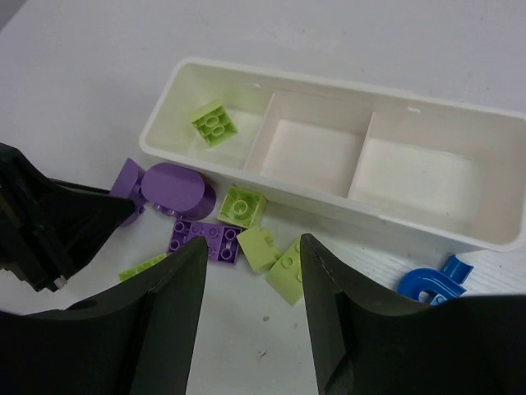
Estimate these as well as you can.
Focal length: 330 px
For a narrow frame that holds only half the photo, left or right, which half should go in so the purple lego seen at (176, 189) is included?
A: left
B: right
A: left
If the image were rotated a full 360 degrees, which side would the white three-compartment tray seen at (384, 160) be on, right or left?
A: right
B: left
A: right
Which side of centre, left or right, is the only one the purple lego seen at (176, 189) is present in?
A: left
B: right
A: left
